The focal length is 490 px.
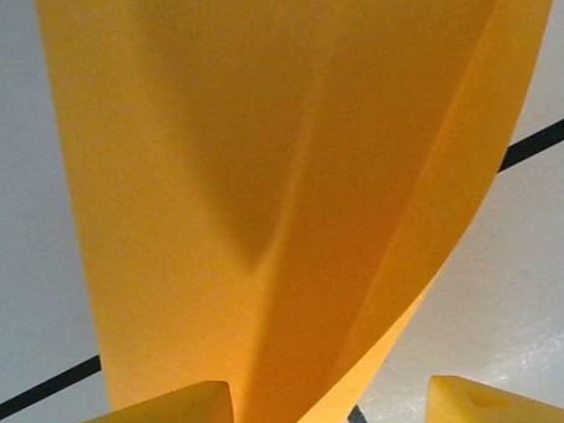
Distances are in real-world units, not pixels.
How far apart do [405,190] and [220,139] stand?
0.040m

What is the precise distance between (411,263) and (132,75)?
7.2 cm

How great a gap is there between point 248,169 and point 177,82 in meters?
0.023

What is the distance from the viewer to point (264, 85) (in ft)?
0.335

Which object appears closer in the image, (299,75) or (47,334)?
(299,75)

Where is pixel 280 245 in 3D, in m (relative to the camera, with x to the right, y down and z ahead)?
(0.000, 0.008, 0.108)

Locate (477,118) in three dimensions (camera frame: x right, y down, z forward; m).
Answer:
(0.039, -0.019, 0.096)

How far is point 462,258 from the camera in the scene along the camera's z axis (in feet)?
0.341

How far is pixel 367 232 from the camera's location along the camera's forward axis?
0.104 meters

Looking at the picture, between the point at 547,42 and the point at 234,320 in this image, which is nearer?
the point at 547,42

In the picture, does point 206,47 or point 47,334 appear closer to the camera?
point 206,47

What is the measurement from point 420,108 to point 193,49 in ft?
0.158

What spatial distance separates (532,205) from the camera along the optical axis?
0.326ft

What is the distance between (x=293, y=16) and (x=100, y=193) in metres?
0.058

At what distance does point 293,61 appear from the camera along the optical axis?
0.100m

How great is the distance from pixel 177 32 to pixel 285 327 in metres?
0.068

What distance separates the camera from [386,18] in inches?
3.76

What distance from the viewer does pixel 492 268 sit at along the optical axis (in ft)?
0.339

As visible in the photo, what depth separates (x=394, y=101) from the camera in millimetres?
98

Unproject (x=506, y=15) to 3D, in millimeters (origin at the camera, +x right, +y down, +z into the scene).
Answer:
(43, -38, 92)

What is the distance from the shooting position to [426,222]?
0.102 meters
